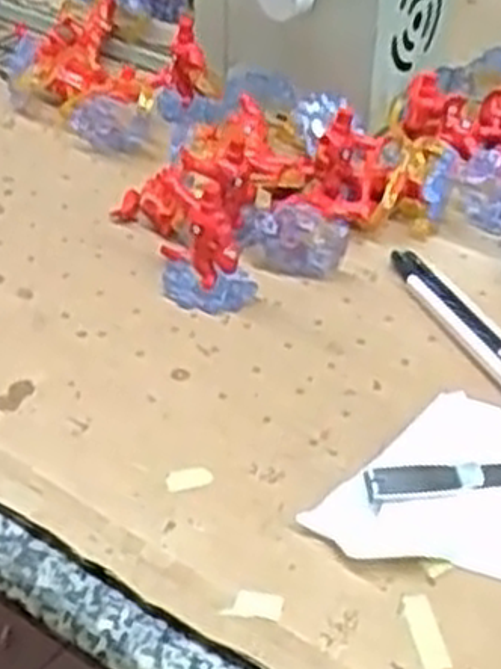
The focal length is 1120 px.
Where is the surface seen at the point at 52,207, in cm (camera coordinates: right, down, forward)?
(-9.2, -5.8, 51.8)

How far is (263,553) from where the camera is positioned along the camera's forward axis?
343 mm

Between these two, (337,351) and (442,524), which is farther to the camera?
(337,351)

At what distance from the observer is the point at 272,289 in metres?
0.465

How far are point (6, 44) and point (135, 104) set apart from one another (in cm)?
16.3

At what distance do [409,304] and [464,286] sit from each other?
0.031m

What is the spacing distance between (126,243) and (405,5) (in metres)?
0.191

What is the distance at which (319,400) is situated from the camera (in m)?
0.405

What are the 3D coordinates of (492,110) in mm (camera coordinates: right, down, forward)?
(124, -114, 580)

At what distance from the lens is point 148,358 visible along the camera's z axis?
0.424m

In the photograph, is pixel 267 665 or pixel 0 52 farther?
pixel 0 52

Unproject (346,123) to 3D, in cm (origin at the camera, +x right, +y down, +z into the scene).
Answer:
(4.1, -9.1, 48.8)

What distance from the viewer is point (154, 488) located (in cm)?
36.6

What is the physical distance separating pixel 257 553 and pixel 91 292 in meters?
0.158

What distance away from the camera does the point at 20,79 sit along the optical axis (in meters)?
0.595

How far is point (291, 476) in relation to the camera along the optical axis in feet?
1.216

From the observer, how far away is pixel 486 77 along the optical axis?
0.591 metres

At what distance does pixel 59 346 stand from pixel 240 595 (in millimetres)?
143

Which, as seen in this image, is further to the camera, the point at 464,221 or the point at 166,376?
the point at 464,221

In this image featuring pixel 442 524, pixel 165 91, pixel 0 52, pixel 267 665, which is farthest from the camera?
pixel 0 52

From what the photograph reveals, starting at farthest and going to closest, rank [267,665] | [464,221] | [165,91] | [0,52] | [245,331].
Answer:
[0,52] > [165,91] > [464,221] > [245,331] > [267,665]

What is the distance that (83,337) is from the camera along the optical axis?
43.4cm
